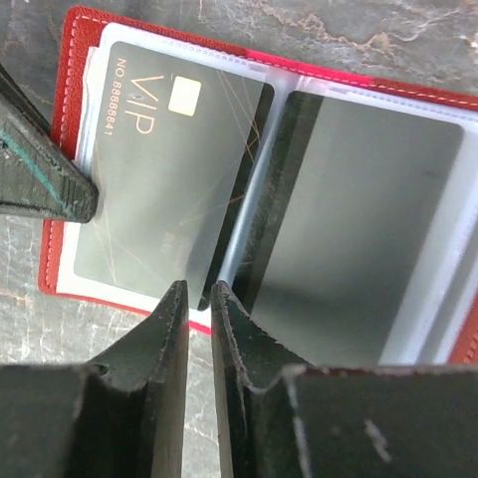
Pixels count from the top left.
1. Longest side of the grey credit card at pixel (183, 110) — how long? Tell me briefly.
I make the grey credit card at pixel (183, 110) about 85 millimetres.
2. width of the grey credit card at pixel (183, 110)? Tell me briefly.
Probably around 53 millimetres.
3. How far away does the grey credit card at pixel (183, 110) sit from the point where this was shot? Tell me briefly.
It's about 145 millimetres away.
